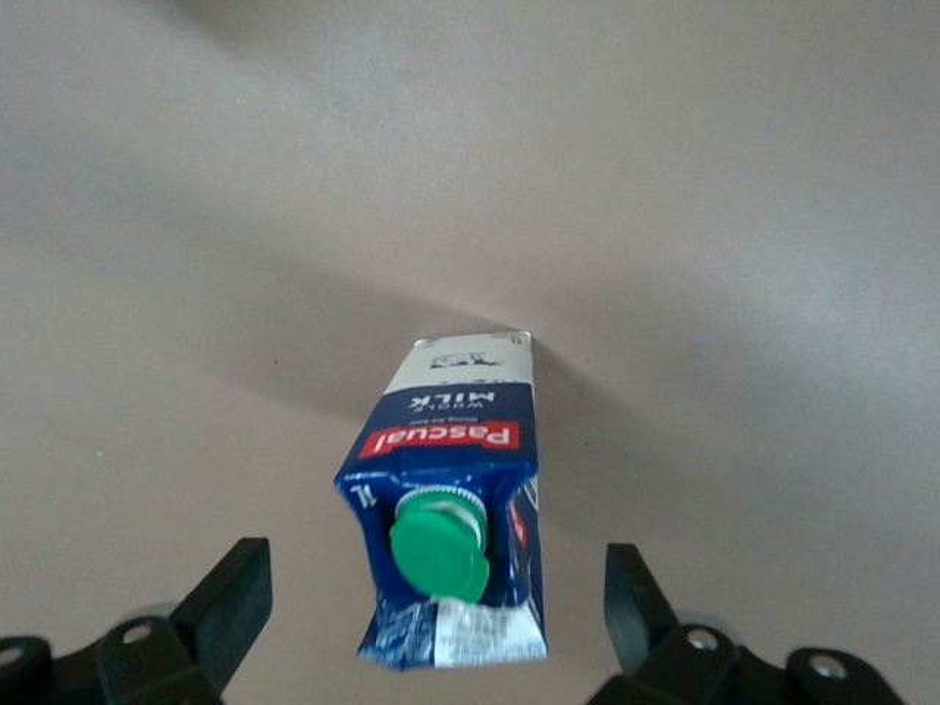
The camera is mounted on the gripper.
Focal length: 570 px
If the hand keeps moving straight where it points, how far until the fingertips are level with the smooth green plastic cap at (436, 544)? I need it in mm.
Approximately 12 millimetres.
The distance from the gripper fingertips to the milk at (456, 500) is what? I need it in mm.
Approximately 25 millimetres.
